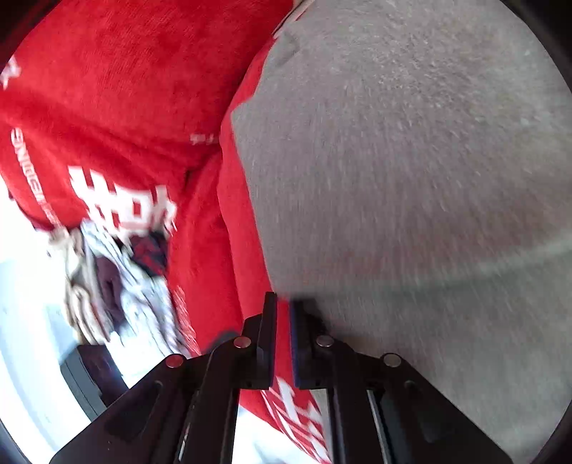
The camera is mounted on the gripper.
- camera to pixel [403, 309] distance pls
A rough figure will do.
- about 7 cm
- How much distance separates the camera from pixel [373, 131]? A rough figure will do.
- about 7 cm
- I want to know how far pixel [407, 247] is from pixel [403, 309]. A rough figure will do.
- about 2 cm
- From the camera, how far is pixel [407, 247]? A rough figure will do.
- about 6 cm
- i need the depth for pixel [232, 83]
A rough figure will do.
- about 19 cm
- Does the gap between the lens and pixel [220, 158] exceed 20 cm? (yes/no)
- yes
